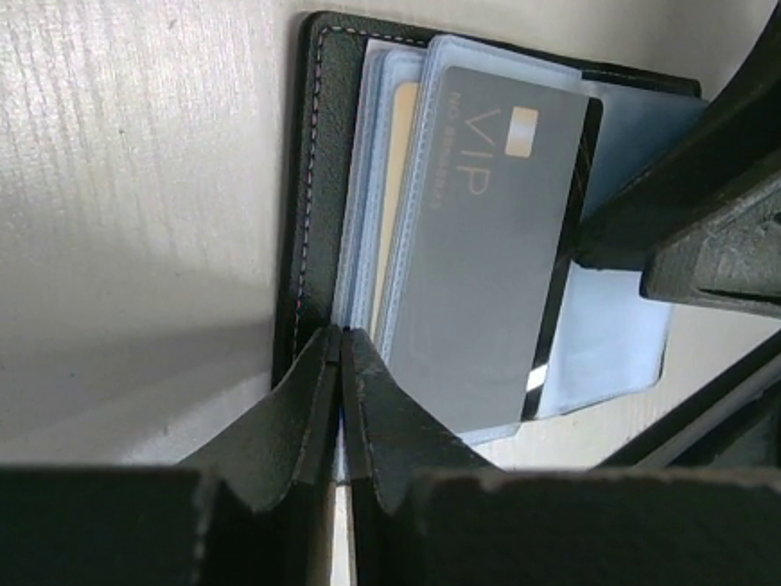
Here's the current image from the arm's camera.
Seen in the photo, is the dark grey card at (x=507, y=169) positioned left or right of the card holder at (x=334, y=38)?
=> right
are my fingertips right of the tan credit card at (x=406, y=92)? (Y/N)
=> N
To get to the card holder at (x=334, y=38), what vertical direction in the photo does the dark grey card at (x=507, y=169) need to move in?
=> up
